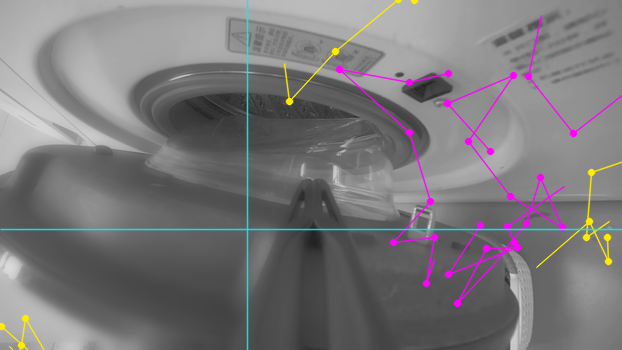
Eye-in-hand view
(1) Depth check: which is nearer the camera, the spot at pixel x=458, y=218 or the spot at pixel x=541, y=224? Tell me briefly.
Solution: The spot at pixel x=541, y=224 is closer to the camera.
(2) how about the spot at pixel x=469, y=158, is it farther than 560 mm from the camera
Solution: no
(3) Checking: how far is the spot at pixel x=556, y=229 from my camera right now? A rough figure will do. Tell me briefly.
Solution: That's 423 mm.
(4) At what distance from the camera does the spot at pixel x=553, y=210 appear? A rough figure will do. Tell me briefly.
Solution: The depth is 431 mm.
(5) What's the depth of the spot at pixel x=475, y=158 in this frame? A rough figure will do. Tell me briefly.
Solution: Around 234 mm.
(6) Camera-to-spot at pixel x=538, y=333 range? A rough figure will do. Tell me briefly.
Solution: Roughly 412 mm.
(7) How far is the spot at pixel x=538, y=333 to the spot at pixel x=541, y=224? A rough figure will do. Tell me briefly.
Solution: I'd say 198 mm.
